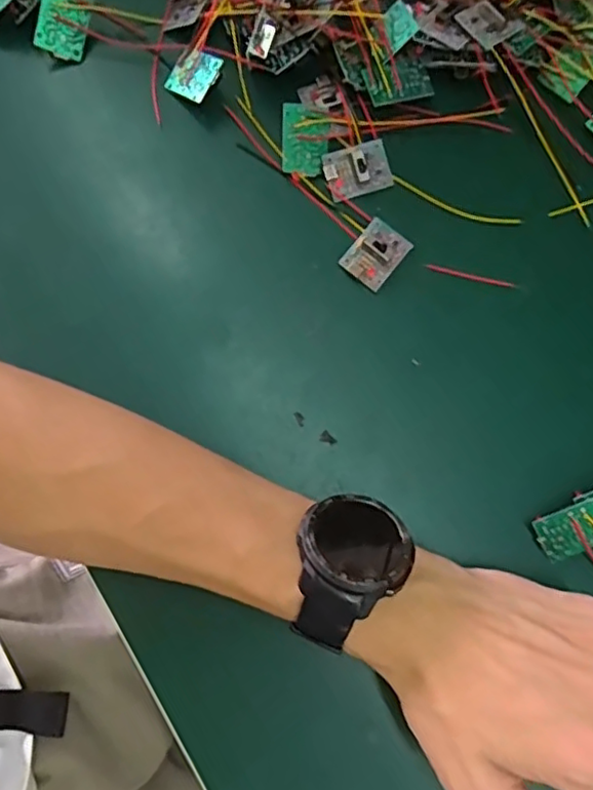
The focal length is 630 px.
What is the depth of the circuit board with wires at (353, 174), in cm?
35.2
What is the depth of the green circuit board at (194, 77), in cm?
35.8
